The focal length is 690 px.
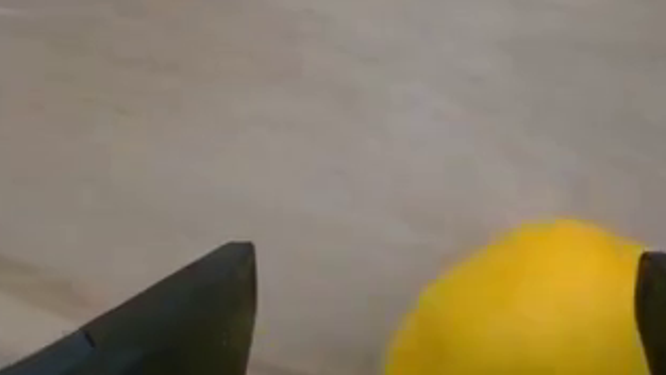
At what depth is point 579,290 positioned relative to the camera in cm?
14.1

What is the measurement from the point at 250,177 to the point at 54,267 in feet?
0.205

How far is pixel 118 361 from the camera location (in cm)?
6.9

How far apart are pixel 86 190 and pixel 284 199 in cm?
6.0

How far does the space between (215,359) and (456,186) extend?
11.4 centimetres

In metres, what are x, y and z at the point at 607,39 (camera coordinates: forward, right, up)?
(0.187, 0.078, 0.042)

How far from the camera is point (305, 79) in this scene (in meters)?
0.202

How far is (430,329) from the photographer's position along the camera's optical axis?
0.494 feet

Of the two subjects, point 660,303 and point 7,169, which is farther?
point 7,169

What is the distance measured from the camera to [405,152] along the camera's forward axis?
0.193 metres

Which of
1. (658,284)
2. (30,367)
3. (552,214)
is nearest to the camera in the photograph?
(30,367)

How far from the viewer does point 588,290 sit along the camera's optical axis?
141 millimetres

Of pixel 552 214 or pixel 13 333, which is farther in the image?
pixel 13 333

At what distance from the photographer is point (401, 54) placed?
7.77 inches

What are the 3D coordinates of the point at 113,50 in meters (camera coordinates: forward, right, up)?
(0.214, -0.066, 0.042)

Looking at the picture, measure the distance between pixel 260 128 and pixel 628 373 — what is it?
0.383 ft

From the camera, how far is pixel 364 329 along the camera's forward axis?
0.188 meters

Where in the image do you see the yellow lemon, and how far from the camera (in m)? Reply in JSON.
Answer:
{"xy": [524, 344], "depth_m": 0.139}
